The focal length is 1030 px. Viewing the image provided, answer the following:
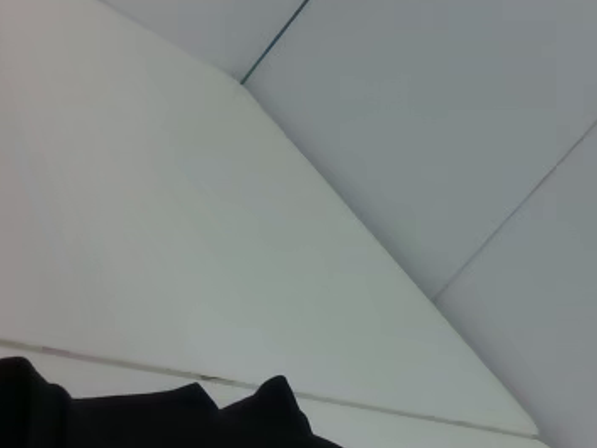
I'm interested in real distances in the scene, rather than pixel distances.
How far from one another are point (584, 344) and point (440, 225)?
20.1 centimetres

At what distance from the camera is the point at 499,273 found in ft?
3.36

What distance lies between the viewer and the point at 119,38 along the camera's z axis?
101.4 centimetres

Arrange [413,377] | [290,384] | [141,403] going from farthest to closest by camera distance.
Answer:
[413,377]
[290,384]
[141,403]

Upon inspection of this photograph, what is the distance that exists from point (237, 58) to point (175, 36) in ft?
0.33

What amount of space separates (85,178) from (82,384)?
22.8cm

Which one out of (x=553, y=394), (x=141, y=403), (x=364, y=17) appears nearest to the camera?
(x=141, y=403)

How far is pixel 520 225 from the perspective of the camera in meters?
1.02

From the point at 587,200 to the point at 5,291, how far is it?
0.65m

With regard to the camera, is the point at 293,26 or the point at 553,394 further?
the point at 293,26

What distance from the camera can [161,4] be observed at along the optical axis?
111.5 cm

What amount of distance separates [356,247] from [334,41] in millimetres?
297

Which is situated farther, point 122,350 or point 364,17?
point 364,17

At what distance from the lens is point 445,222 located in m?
1.07

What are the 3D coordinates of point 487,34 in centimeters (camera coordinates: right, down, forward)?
(19.7, -19.7, 107.6)

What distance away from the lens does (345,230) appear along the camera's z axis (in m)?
1.03

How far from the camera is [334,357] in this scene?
0.72m

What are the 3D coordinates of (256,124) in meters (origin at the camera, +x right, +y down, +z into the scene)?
(-0.046, -0.109, 1.125)

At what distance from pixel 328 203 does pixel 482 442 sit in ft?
1.16

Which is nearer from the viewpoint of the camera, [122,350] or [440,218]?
[122,350]

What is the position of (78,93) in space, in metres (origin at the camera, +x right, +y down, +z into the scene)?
(-0.167, -0.099, 0.797)

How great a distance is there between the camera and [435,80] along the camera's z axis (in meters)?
1.11

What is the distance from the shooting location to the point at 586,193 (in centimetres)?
98.7
